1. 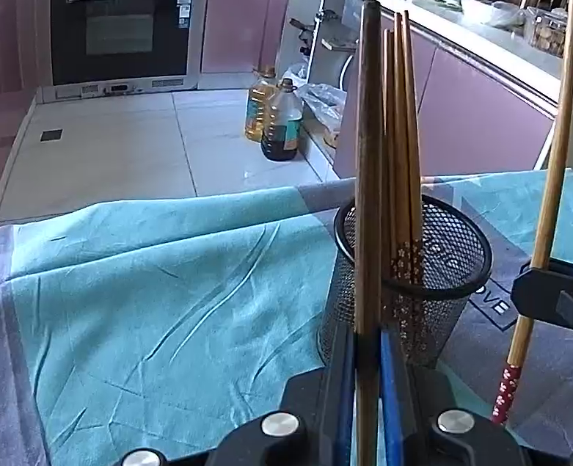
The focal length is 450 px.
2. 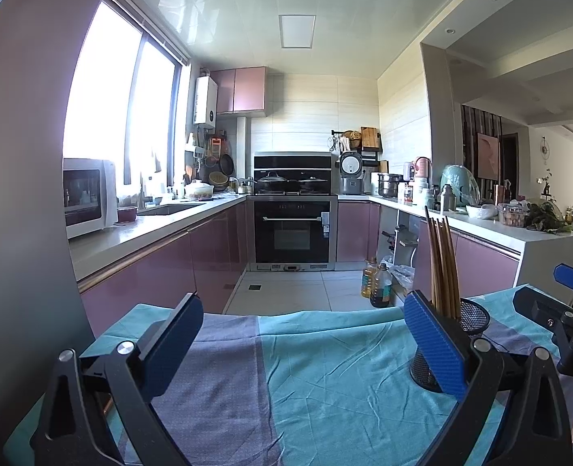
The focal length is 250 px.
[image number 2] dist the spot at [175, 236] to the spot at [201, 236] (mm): 281
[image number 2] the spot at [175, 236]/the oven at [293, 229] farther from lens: oven at [293, 229]
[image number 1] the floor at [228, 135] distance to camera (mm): 2128
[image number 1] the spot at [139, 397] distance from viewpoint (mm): 247
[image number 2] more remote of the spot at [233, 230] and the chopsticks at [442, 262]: spot at [233, 230]
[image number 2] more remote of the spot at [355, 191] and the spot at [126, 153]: spot at [355, 191]
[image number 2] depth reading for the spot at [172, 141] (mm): 2288
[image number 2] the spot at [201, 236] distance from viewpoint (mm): 1500
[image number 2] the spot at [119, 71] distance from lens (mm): 1159
